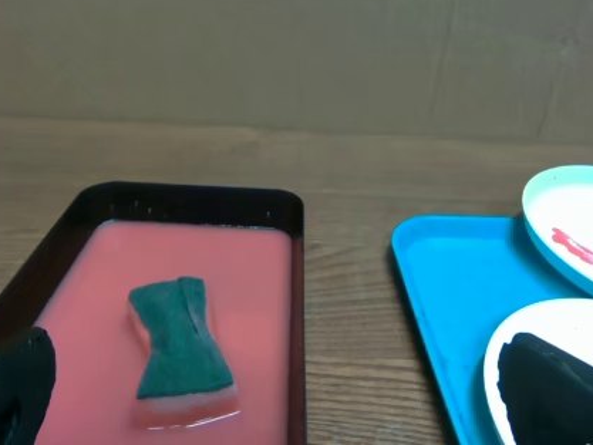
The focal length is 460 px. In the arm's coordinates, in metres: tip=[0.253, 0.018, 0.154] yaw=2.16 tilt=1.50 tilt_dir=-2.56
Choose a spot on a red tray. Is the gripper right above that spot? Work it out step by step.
Red tray: pixel (184, 196)
Where the gripper would land: below the picture
Gap right in the picture ≈ -0.075 m
Gap up in the picture ≈ 0.278 m
Picture right, in the arm's axes = (cos(yaw), sin(yaw)) = (cos(2.16), sin(2.16)) = (-0.556, 0.831)
Picture up, in the arm's axes = (-sin(yaw), cos(yaw)) = (-0.831, -0.556)
Move = gap right × picture right + gap up × picture up = -0.075 × (-0.556, 0.831) + 0.278 × (-0.831, -0.556) = (-0.189, -0.217) m
Target = tip + move = (0.253, 0.018) + (-0.189, -0.217) = (0.064, -0.199) m
Length of the move = √((-0.189)² + (-0.217)²) = 0.288 m
Lined up (within 0.02 m)? 0.288 ≥ 0.02, so no
